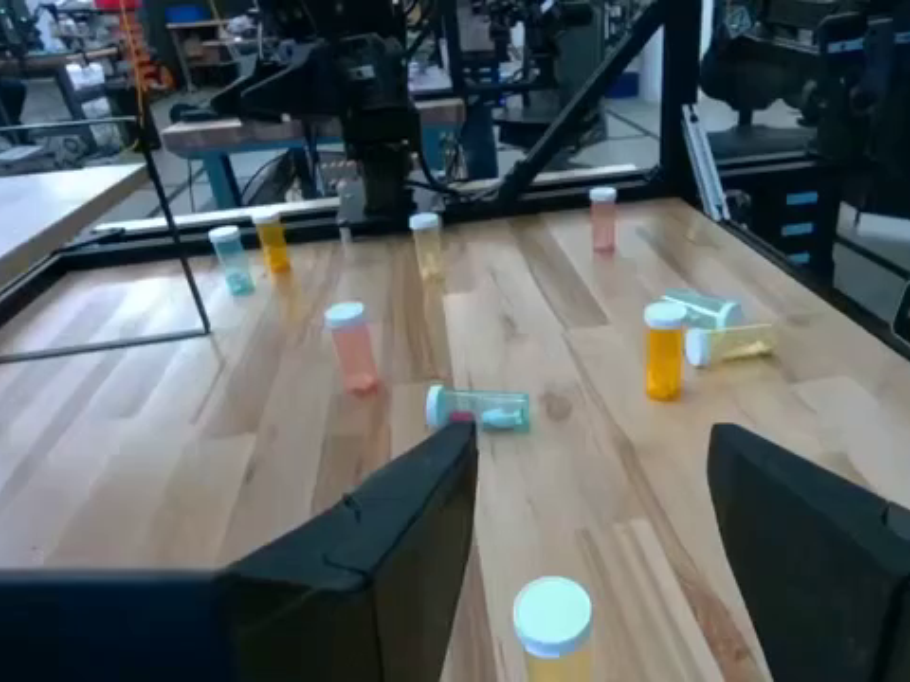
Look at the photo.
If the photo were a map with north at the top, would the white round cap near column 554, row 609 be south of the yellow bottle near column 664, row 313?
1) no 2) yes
2) yes
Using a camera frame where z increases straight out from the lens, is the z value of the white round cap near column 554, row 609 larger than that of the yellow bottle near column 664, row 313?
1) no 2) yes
1) no
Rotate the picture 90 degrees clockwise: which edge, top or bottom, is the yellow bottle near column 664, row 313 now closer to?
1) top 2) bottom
2) bottom
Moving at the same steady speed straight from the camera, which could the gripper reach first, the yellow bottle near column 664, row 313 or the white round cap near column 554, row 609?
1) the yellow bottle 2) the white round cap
2) the white round cap
